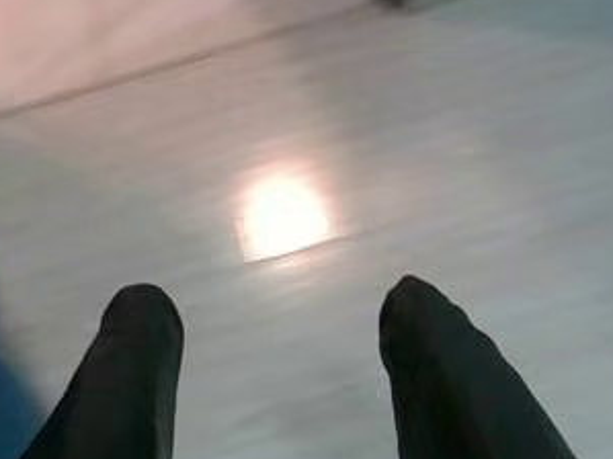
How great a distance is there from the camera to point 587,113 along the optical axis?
0.99 meters

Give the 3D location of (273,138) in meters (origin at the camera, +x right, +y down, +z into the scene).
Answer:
(-0.043, -0.118, 1.054)

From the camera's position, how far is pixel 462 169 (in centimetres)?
98.1

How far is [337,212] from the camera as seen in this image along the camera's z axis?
3.186 feet

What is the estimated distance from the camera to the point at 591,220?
0.92m

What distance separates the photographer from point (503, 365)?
0.09 metres

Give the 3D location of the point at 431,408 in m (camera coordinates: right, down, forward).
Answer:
(0.012, 0.017, 0.083)

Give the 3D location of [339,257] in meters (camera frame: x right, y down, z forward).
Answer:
(0.035, 0.029, 0.936)

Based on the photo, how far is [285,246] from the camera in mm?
955

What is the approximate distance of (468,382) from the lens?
0.273ft

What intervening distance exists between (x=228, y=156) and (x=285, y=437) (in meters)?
0.37

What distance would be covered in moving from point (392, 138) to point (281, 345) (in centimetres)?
30.2

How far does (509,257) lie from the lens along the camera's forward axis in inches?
35.57

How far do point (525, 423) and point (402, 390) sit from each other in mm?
17

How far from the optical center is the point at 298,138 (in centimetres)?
104.9
